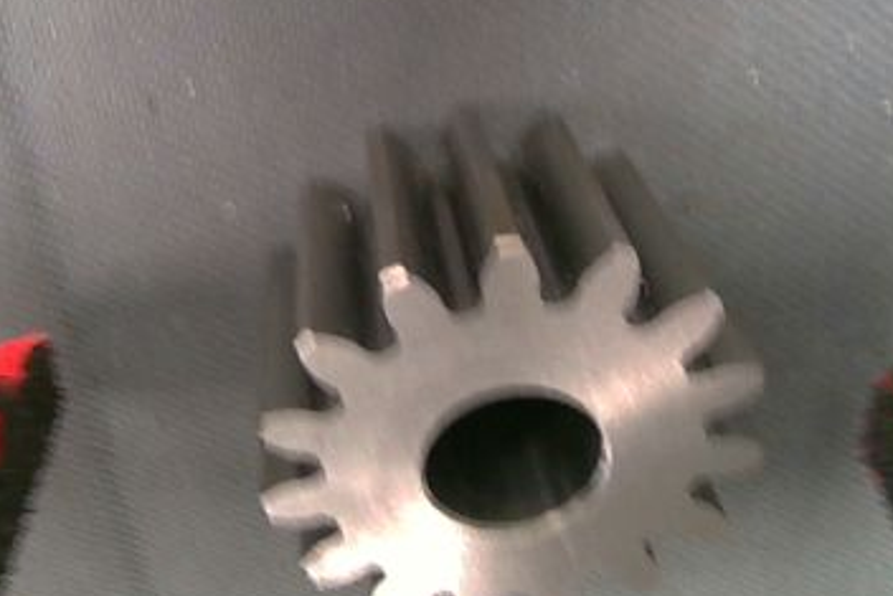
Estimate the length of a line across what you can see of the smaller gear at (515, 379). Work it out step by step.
Physical size: about 3.7 cm
Edges: (303, 367), (757, 393)
Size in the image = sqrt((757 - 303)^2 + (393 - 367)^2) = 455 px
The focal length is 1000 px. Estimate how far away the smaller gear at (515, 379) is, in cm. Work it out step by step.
Distance = focal length * physical size / size in the image = 1000 * 3.7 / 455 = 8.1 cm
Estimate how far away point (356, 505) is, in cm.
8.3
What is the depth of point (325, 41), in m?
0.09
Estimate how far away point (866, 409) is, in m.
0.12
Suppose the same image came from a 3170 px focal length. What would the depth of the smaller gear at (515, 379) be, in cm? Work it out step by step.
Distance = focal length * physical size / size in the image = 3170 * 3.7 / 455 = 25.8 cm
